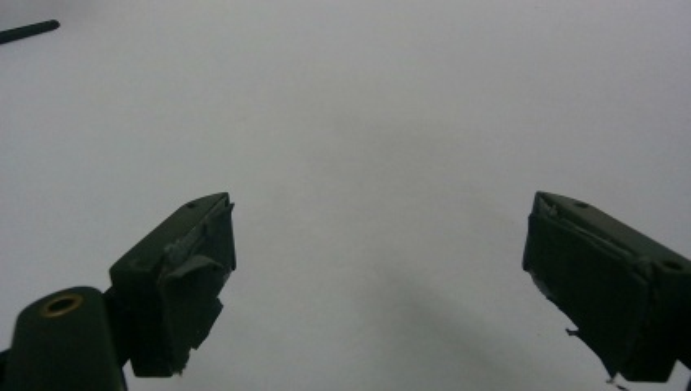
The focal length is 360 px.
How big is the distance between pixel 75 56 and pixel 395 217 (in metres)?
0.23

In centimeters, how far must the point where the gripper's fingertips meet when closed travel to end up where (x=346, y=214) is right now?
5.0

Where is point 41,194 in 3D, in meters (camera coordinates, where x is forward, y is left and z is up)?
(0.175, 0.151, 0.000)

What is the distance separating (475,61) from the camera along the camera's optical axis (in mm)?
212

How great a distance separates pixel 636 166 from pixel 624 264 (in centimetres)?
14.1

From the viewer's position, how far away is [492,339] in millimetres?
133

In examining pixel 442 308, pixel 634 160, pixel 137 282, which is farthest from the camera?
pixel 634 160

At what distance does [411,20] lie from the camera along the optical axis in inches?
9.25

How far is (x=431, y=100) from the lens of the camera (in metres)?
0.20

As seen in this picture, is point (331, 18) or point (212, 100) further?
point (331, 18)

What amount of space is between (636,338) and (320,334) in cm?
9.9

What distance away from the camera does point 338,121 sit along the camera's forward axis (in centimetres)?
19.1

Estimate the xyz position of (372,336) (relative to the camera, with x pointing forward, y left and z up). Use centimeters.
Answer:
(13.5, -1.0, -5.4)

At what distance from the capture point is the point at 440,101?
19.6cm

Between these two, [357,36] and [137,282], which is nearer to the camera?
[137,282]

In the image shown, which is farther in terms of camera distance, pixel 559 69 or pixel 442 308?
pixel 559 69

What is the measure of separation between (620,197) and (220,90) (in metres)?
0.21

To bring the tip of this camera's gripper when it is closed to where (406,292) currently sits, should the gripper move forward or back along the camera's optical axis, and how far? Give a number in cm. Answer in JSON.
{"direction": "forward", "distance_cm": 3.1}

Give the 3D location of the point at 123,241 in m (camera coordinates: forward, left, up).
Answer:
(0.159, 0.100, -0.021)

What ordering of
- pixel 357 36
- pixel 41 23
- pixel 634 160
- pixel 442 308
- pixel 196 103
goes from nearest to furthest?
pixel 442 308 → pixel 634 160 → pixel 196 103 → pixel 357 36 → pixel 41 23

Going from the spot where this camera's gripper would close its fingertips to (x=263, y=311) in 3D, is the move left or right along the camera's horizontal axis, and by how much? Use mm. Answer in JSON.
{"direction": "left", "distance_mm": 41}

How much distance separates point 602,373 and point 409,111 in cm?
14.1

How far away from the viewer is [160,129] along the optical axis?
19.3 centimetres

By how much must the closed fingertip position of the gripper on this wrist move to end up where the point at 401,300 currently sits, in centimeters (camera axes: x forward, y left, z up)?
(2.9, -1.4, -3.6)

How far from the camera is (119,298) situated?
6.4 centimetres

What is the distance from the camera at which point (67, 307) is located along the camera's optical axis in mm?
63
